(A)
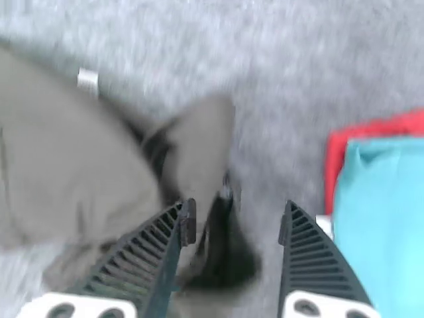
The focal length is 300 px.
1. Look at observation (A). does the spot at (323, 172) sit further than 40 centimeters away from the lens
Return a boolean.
False
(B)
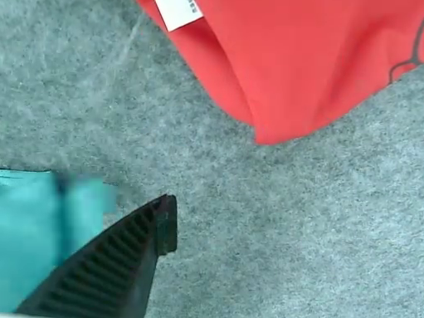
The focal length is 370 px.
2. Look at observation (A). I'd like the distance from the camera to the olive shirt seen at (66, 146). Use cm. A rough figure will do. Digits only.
22
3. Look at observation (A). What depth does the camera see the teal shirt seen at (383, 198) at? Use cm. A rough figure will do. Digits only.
20
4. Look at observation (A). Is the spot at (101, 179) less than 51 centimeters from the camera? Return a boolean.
True
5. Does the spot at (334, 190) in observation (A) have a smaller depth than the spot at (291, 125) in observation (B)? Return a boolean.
False
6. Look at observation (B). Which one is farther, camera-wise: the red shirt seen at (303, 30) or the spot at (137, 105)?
spot at (137, 105)
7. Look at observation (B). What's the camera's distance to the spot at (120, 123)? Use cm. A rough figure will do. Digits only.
20
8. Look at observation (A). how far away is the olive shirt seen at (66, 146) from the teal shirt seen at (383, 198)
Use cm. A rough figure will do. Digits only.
22
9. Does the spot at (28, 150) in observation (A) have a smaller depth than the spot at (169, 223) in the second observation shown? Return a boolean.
False
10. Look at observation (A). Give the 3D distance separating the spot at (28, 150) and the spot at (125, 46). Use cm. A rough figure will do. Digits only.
10
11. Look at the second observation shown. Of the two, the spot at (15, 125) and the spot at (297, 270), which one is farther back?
spot at (297, 270)
